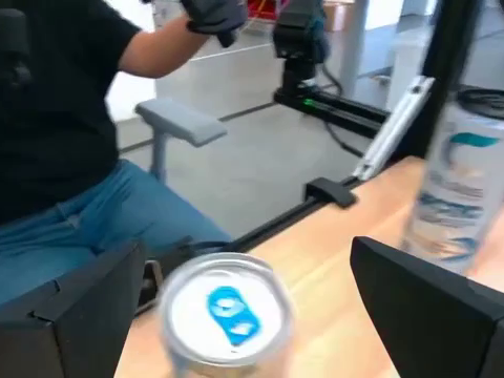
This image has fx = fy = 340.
1. Tell me the up/down offset of the can at column 224, row 310 relative to the end effector's line of sight in the wrist image.
down: 1.3 in
2. What's the z-distance of the can at column 224, row 310 from the camera?
5.1 in
3. Give me the side offset to the can at column 224, row 310, measured from the fingertips.
left: 0.3 in
